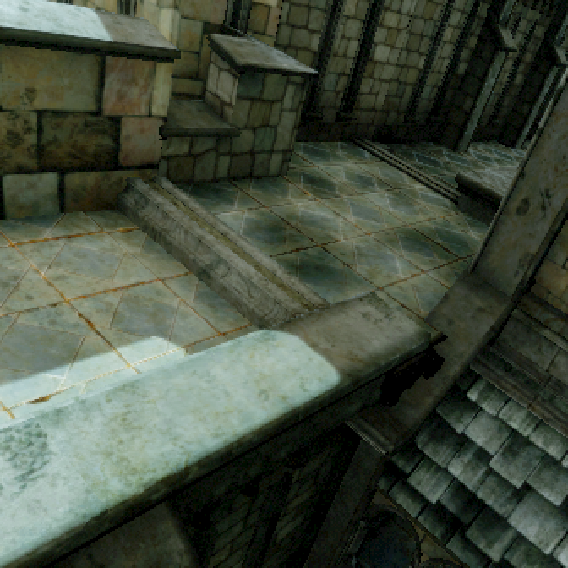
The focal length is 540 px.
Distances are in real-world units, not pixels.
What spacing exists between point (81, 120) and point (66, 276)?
165 centimetres

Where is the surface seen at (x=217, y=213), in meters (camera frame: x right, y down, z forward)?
(-0.73, -0.80, 6.79)

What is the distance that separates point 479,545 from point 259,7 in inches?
298

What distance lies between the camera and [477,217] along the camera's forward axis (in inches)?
359

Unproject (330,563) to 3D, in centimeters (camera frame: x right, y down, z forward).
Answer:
(62, 370, 679)

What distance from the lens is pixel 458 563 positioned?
18.8 feet

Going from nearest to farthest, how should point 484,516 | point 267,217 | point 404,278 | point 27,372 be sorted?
1. point 27,372
2. point 484,516
3. point 404,278
4. point 267,217

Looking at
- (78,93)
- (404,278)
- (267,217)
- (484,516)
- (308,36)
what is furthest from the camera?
(308,36)

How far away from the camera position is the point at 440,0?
10.6 m

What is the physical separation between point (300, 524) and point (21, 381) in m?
3.87

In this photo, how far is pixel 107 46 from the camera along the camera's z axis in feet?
18.8

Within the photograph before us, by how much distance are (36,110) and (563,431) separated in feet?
20.2

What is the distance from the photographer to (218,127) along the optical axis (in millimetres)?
7143

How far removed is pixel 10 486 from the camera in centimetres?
287

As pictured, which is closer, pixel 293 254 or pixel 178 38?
pixel 293 254

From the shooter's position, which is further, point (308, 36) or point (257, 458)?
point (308, 36)

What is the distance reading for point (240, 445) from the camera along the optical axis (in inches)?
135

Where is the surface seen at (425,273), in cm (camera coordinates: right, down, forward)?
(186, -13, 686)

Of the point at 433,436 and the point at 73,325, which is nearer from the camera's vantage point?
the point at 73,325

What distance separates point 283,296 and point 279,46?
16.3ft

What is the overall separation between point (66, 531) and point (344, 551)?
5351 millimetres

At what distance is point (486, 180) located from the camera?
9.12 m

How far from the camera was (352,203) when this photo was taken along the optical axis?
323 inches
